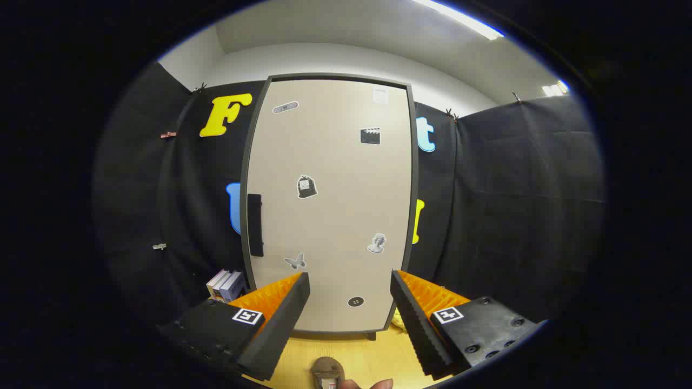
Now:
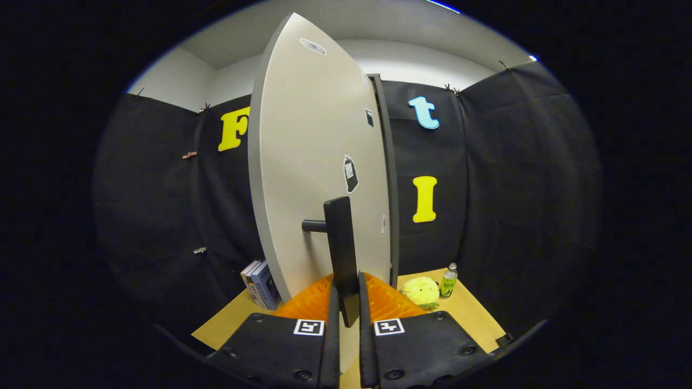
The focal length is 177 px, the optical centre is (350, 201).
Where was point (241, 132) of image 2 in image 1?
[229, 119]
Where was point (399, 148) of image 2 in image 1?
hidden
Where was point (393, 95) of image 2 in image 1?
hidden
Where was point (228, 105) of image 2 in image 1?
[224, 89]
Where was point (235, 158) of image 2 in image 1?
[215, 147]
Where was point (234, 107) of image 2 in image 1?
[230, 92]
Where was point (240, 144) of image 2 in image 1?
[225, 133]
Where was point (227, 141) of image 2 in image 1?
[211, 127]
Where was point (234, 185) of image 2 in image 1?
[207, 174]
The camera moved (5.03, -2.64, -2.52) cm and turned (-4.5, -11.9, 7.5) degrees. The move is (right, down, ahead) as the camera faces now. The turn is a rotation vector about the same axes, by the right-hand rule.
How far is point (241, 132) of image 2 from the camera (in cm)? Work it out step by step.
In image 1: (229, 119)
Lens distortion: too large to triangulate
Depth by eye ≈ 76.5 cm
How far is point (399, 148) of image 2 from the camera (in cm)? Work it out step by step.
In image 1: hidden, so can't triangulate
Depth by eye ≈ 95.8 cm
